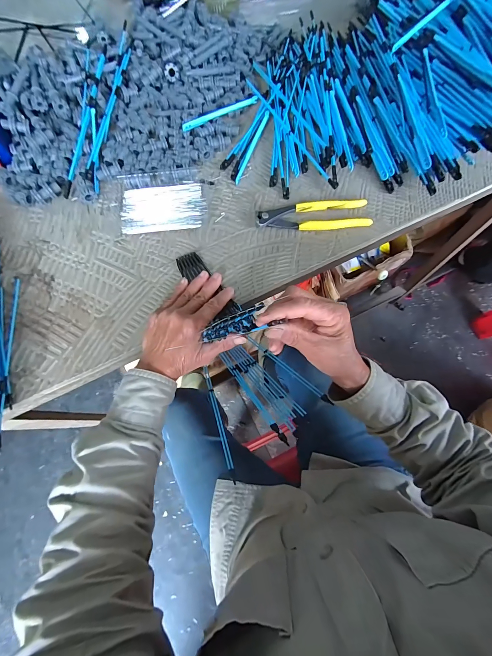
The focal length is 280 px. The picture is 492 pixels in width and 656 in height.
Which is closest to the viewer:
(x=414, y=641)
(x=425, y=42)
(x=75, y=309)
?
(x=414, y=641)

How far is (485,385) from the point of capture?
105.8cm

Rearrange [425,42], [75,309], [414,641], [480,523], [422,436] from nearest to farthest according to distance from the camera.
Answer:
1. [414,641]
2. [480,523]
3. [422,436]
4. [75,309]
5. [425,42]

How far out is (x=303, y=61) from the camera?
48.1 centimetres

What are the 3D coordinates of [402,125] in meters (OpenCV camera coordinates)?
(0.233, -0.302, 0.424)

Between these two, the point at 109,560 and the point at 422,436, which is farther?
the point at 422,436

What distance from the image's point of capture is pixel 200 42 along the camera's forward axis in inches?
20.37

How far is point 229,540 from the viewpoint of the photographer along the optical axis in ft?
1.439

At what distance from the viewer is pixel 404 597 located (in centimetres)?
18.1

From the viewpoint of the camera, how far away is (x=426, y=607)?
17.3cm

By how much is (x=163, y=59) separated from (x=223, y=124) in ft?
0.591

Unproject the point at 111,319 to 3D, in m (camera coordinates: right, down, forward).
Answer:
(-0.179, -0.011, 0.377)

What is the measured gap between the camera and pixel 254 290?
0.391 m

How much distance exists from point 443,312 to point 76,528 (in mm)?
1313

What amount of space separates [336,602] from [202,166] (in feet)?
1.755

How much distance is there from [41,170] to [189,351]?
382 mm

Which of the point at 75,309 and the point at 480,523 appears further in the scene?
the point at 75,309

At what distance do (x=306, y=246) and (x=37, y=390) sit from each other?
0.397 meters

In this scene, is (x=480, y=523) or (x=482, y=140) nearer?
(x=480, y=523)

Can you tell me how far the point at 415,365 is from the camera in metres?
1.101

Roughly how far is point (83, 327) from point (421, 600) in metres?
0.414

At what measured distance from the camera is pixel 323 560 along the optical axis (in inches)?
9.17

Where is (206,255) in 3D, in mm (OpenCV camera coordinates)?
(-56, -103, 408)
